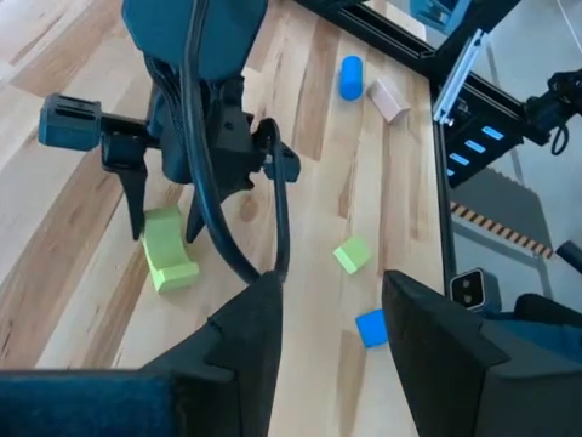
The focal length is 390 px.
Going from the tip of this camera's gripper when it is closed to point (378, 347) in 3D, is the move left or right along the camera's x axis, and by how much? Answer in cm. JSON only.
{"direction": "right", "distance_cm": 7.2}

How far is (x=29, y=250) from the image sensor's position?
0.949 feet

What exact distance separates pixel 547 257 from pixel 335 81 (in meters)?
2.173

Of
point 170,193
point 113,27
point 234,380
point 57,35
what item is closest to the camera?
point 234,380

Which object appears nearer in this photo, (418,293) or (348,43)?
(418,293)

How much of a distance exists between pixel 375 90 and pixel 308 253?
0.302 meters

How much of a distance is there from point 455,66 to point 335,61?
0.680 ft

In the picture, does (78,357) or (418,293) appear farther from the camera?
(78,357)

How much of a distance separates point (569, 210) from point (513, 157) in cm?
51.7

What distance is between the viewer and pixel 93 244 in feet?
1.022

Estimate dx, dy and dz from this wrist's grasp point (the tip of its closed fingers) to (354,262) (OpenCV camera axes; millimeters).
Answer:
(52, 25, 290)

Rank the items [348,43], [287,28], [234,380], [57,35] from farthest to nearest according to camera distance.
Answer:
[348,43] → [287,28] → [57,35] → [234,380]

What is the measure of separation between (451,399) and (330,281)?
0.325 metres

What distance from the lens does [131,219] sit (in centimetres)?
30.5

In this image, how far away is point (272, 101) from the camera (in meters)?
0.483

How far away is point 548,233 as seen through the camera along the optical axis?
226.3 cm

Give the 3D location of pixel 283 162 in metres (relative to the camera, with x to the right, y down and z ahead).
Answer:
(-0.005, -0.035, 0.249)

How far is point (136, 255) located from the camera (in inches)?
12.67

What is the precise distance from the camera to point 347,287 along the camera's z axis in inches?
15.65

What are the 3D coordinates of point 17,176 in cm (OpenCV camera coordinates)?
(-21.4, -3.3, 31.1)

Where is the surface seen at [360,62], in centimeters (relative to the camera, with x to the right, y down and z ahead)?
(10.1, -22.5, 56.6)

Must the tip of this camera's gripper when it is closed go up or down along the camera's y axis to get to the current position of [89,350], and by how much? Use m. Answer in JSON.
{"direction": "down", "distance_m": 0.072}

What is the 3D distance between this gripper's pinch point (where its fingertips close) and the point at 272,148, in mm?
161

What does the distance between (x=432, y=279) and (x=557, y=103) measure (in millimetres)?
491

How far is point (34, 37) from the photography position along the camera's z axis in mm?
379

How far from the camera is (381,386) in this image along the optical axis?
360mm

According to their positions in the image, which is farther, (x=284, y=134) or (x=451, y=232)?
(x=451, y=232)
